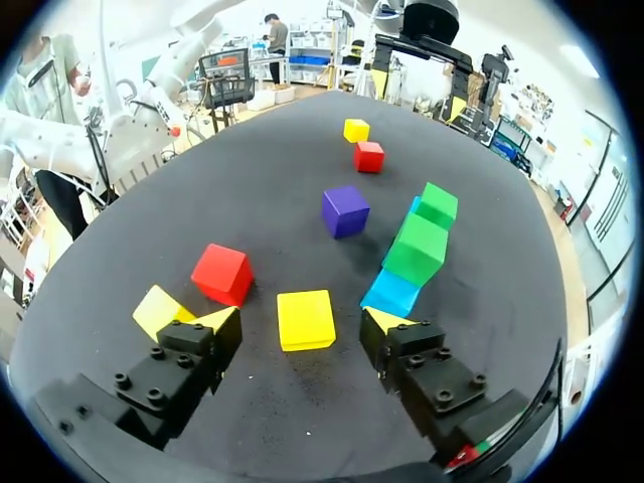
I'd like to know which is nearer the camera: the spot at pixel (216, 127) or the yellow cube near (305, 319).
Of the spot at pixel (216, 127) and the yellow cube near (305, 319), nearest the camera position is the yellow cube near (305, 319).
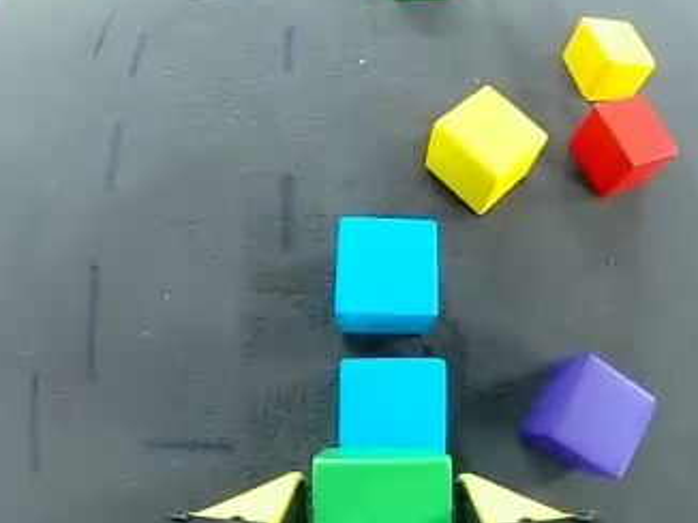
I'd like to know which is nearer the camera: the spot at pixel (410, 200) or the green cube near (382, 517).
Of the spot at pixel (410, 200) and the green cube near (382, 517), nearest the camera position is the green cube near (382, 517).
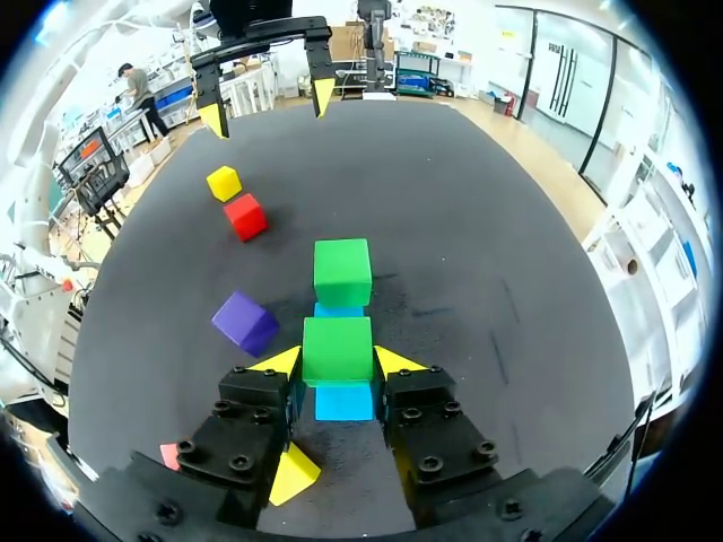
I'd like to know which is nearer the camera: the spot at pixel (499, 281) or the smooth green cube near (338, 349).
Of the spot at pixel (499, 281) and the smooth green cube near (338, 349), nearest the camera position is the smooth green cube near (338, 349).
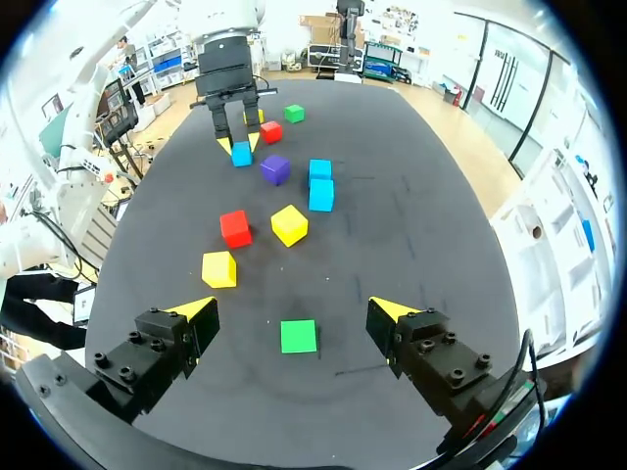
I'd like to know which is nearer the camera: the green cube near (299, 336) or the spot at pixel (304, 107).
Of the green cube near (299, 336) and the spot at pixel (304, 107), nearest the camera position is the green cube near (299, 336).
